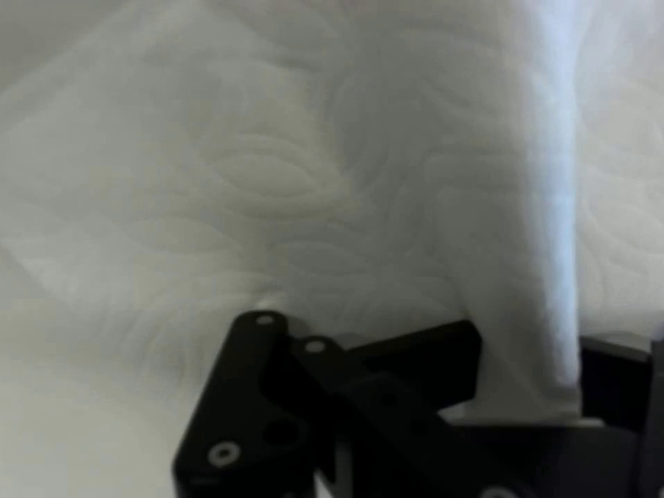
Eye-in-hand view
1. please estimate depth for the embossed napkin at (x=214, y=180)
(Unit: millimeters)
130 millimeters
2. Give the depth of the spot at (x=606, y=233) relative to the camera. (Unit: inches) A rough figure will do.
5 inches
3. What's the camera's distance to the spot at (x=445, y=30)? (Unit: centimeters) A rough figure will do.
11 centimeters
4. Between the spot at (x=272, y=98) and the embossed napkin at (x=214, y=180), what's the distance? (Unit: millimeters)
25 millimeters
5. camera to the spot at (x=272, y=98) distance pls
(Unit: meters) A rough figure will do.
0.12 meters
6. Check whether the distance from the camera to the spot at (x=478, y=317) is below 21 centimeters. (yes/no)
Yes
